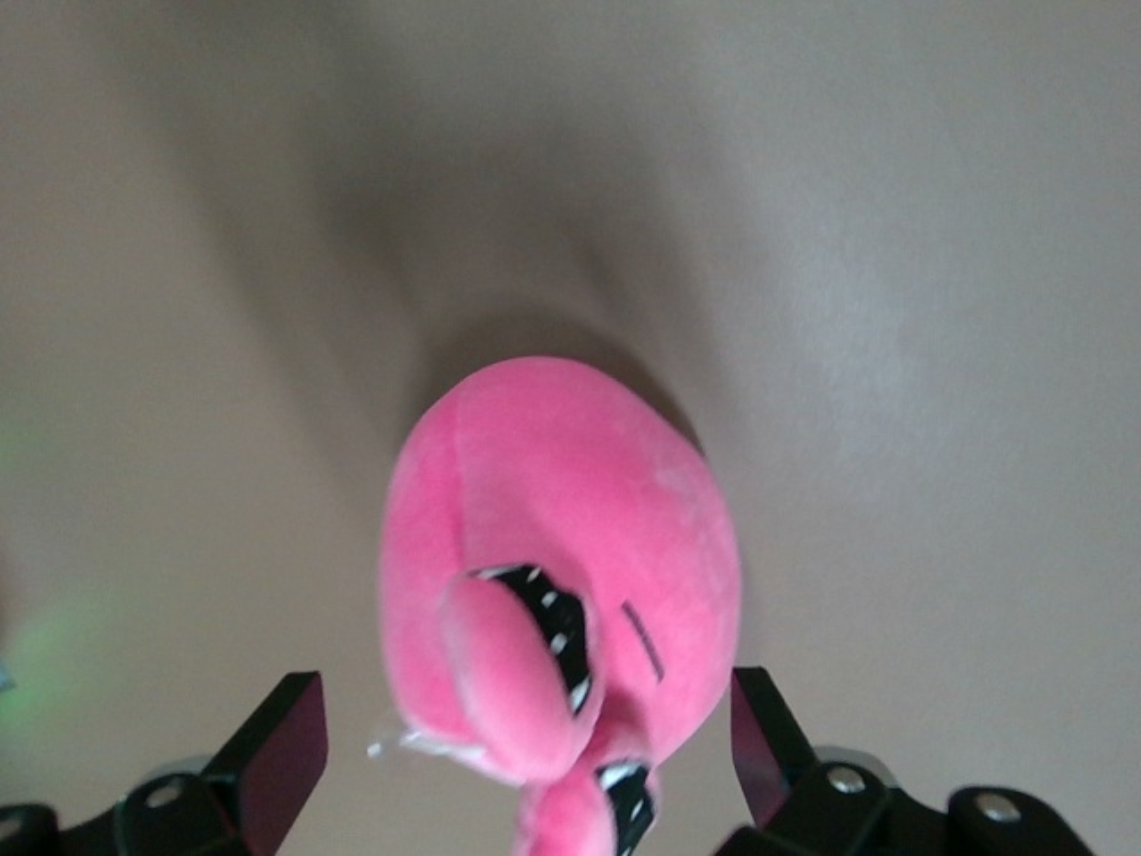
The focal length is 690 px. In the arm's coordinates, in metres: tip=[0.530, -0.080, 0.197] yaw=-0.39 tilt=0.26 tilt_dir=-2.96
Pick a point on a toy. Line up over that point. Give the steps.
Toy: at (560, 569)
Where the gripper would land: (586, 557)
Gap right in the image: about -0.007 m
Gap up in the image: about -0.002 m
Image right, in the arm's axes = (cos(yaw), sin(yaw)) = (cos(-0.39), sin(-0.39)) = (0.925, -0.380)
Image up, in the arm's axes = (-sin(yaw), cos(yaw)) = (0.380, 0.925)
Move = gap right * image right + gap up * image up = -0.007 * (0.925, -0.380) + (-0.002) * (0.380, 0.925) = (-0.007, 0.001) m
Target = tip + move = (0.530, -0.080) + (-0.007, 0.001) = (0.523, -0.079) m
Length of the move = sqrt((-0.007)^2 + 0.001^2) = 0.007 m
Already lined up (within 0.02 m)? 0.007 < 0.02, so yes
